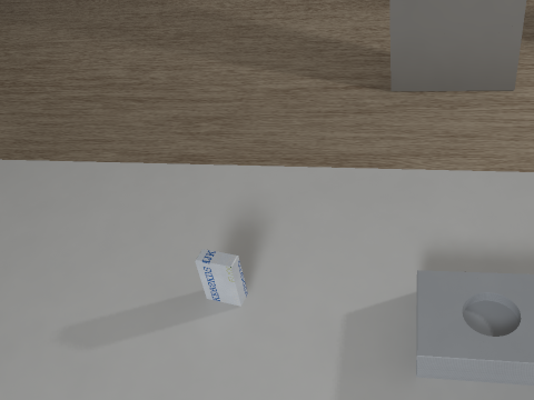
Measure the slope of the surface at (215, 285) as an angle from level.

90°

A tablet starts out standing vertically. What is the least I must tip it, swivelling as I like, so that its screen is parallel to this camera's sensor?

40°

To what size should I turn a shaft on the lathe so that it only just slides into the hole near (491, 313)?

0.045 metres

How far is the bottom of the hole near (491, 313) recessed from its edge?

0.011 metres

